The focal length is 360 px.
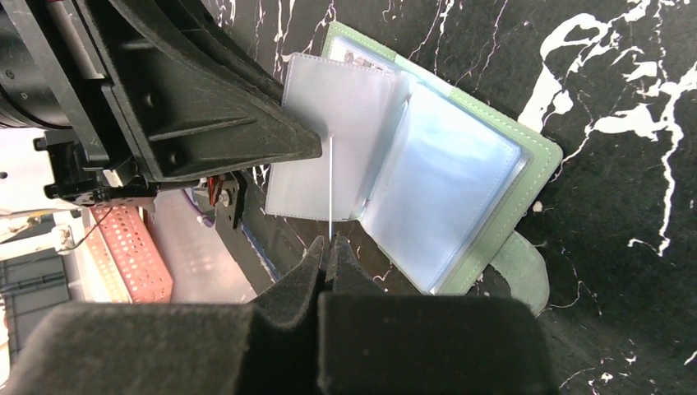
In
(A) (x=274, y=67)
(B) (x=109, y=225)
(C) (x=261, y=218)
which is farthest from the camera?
(B) (x=109, y=225)

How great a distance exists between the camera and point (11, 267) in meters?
2.127

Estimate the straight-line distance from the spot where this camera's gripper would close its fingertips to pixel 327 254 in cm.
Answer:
3.1

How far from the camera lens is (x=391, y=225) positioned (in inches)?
8.11

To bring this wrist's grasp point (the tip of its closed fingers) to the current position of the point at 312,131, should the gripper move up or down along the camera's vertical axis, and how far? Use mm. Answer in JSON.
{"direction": "up", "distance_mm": 52}

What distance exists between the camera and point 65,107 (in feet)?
0.484

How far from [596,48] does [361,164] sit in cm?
11.5

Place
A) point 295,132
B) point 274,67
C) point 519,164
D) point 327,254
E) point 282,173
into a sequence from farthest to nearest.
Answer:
point 274,67 → point 282,173 → point 295,132 → point 519,164 → point 327,254

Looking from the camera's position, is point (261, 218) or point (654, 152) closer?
point (654, 152)

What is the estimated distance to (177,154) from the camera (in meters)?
0.175

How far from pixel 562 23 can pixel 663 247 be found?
89 mm

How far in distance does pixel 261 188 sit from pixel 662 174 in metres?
0.295

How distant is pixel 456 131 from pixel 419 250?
0.067 metres

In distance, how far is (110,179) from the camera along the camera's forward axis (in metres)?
0.164

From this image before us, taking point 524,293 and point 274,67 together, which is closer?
point 524,293

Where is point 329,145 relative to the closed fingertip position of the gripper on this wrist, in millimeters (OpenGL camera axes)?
(-3, 47, -36)

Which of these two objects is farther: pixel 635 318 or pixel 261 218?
pixel 261 218

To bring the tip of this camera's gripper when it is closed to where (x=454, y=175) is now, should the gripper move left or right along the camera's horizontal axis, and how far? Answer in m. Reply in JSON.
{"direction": "right", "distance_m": 0.058}

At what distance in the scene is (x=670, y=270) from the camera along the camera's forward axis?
12.2 centimetres

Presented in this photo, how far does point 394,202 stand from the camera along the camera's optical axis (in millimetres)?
202

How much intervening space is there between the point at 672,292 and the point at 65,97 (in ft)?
0.794

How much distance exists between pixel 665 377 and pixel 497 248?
72 millimetres

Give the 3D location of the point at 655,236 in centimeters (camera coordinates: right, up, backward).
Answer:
(10.8, -1.2, -12.4)

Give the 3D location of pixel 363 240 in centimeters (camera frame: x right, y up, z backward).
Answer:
(1.0, -2.7, -24.4)

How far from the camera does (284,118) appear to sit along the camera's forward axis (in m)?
0.166

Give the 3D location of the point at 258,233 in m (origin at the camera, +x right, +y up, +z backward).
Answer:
(-0.095, -0.034, -0.373)

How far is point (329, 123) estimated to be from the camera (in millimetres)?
179
